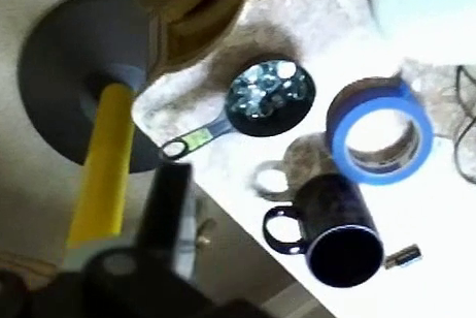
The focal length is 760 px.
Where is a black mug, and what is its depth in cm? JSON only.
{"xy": [339, 244], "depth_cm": 81.2}
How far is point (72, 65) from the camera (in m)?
1.318
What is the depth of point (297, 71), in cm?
74.0
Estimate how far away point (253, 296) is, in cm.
163.0
